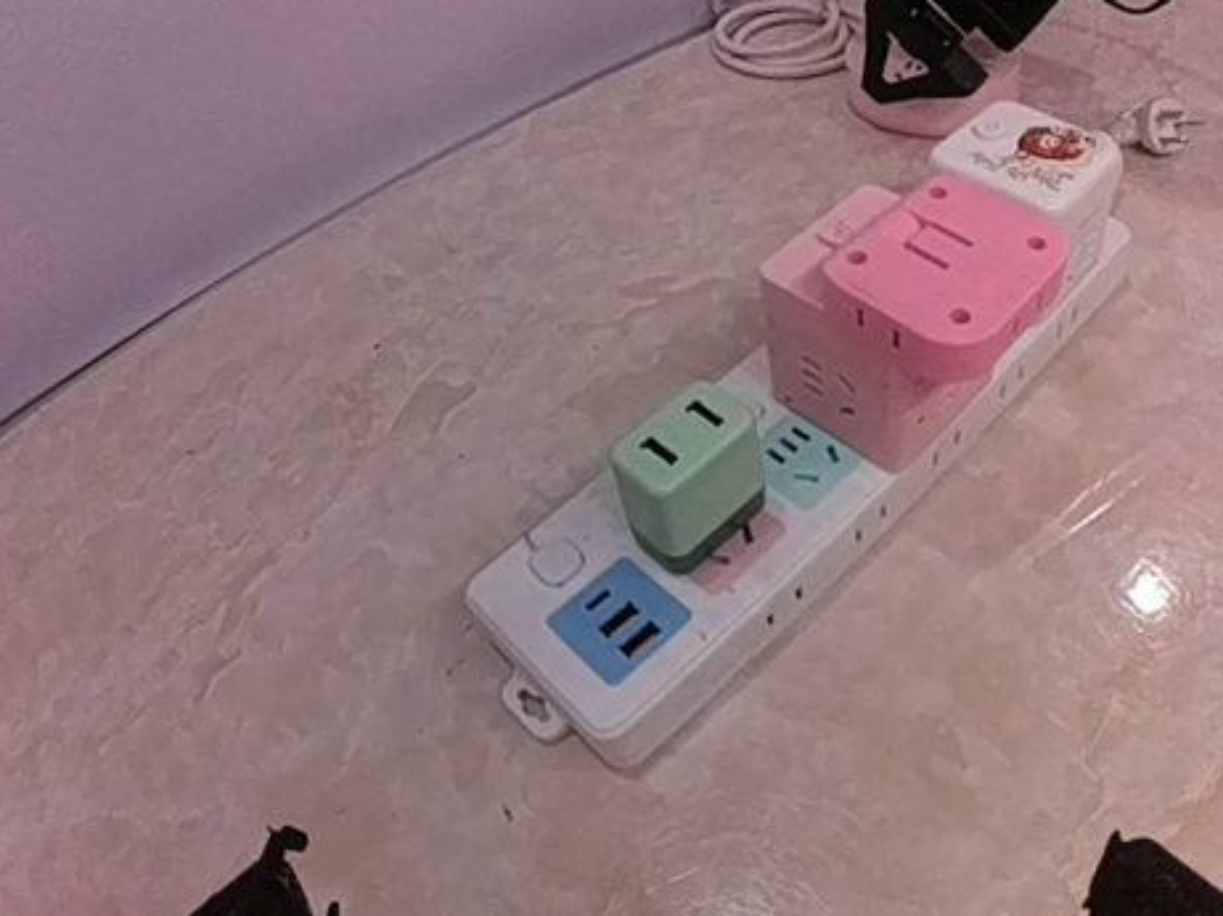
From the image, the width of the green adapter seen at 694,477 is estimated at 5.0 cm.
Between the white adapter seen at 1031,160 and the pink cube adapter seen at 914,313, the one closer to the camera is the pink cube adapter.
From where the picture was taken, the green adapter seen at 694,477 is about 26.3 cm away.
